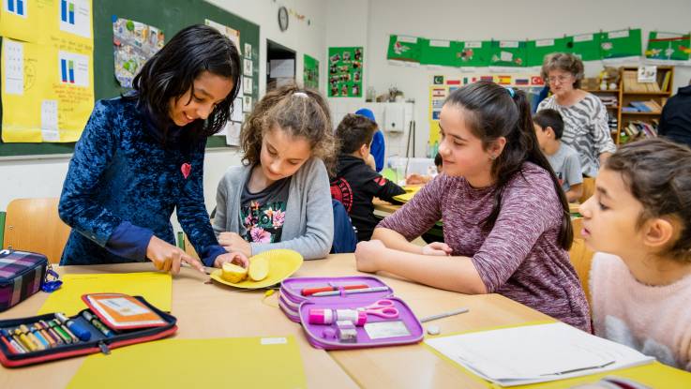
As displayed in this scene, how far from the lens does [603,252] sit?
1125mm

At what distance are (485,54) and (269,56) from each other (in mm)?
3202

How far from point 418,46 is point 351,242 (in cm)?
594

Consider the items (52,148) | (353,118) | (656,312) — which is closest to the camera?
(656,312)

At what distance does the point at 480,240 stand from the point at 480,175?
18cm

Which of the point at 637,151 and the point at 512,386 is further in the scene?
the point at 637,151

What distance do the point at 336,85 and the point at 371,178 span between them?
4.48 meters

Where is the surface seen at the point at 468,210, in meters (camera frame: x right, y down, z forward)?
(0.35, 0.05, 1.38)

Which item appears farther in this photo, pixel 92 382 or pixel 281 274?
pixel 281 274

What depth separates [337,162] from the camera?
2691mm

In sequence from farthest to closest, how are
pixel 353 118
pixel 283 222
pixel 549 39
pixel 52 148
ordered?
pixel 549 39
pixel 353 118
pixel 52 148
pixel 283 222

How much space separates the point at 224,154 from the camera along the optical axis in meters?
4.20

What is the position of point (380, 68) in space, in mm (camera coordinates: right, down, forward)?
(515, -1865, 7191)

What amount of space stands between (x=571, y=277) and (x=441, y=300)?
1.43 feet

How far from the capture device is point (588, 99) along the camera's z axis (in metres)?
3.48

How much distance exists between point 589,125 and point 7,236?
11.5ft

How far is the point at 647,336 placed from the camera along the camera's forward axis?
3.35 feet

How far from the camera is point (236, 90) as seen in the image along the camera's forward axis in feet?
4.53

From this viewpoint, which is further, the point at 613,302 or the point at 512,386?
the point at 613,302

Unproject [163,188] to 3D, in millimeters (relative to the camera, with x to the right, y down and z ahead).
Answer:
(-514, -16, 1369)

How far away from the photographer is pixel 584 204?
1.07 metres

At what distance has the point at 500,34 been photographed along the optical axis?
6902 mm

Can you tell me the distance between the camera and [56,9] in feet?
7.80
